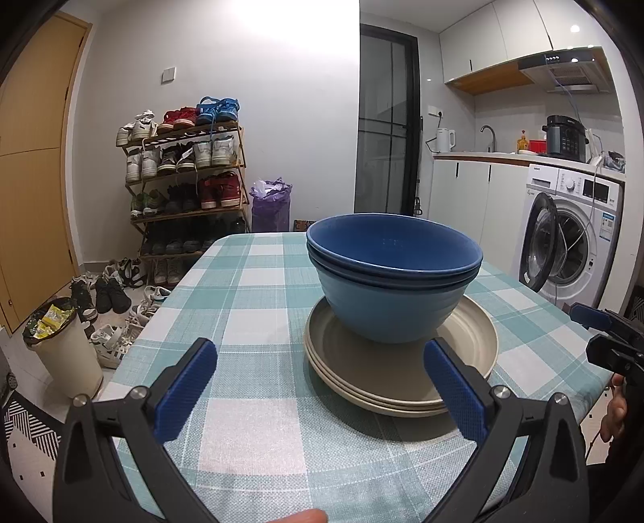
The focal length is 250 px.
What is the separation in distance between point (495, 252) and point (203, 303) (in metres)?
1.710

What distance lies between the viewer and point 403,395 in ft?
0.581

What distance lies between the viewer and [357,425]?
0.540ft

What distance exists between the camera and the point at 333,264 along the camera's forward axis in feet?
0.581

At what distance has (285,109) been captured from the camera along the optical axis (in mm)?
1198

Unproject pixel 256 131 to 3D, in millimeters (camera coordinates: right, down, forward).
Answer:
(-364, -774, 1225)

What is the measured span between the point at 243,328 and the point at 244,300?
2.84 inches

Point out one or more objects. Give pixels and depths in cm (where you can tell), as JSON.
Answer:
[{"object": "teal checked tablecloth", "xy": [250, 306], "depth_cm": 32.9}, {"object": "bin", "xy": [65, 346]}, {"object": "shoe rack", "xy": [185, 181], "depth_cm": 116.5}, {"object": "washing machine", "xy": [564, 241]}]

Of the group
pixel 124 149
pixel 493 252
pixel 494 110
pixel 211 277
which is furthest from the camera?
pixel 494 110

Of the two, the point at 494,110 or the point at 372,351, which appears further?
the point at 494,110

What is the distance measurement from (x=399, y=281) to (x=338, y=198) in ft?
4.464

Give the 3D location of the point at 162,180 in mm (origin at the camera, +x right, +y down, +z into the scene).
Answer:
(-923, -503, 1162)

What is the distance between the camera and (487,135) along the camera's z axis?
1.738m

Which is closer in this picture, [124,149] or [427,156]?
[124,149]

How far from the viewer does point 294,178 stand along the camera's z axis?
136.3cm

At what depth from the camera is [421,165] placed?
2038mm

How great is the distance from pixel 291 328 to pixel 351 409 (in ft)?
0.433

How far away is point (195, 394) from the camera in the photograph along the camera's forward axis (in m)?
0.084
